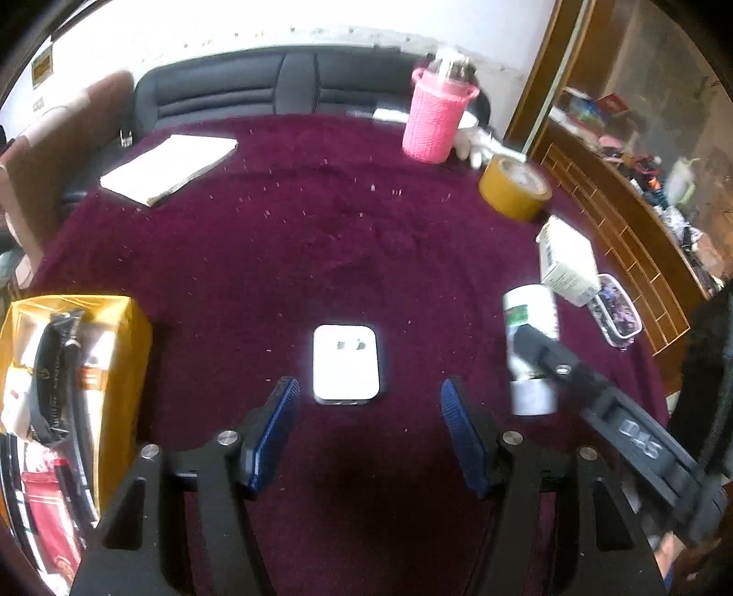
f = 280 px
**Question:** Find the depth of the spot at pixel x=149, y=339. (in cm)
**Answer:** The depth is 17 centimeters.

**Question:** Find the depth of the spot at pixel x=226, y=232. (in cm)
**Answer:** The depth is 25 centimeters.

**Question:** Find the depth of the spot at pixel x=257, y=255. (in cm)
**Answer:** The depth is 24 centimeters.

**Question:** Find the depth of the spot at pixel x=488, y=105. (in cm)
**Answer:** The depth is 107 centimeters.

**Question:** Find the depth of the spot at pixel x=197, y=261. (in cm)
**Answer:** The depth is 23 centimeters.

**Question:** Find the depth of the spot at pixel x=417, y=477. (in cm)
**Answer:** The depth is 16 centimeters.

